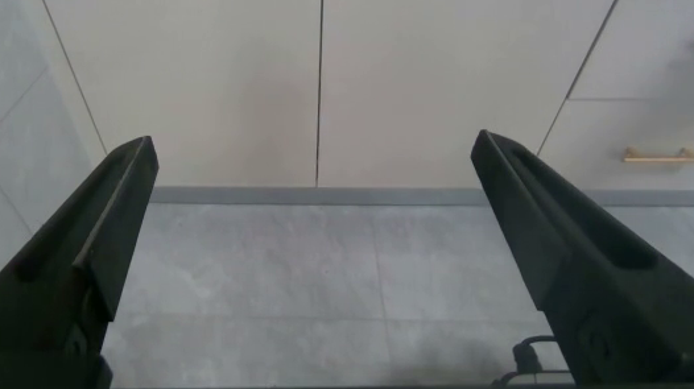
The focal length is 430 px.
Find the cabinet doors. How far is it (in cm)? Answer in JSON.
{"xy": [194, 57], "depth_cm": 67.2}
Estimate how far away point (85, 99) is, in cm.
73.6
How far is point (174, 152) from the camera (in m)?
0.821
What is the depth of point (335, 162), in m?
0.835
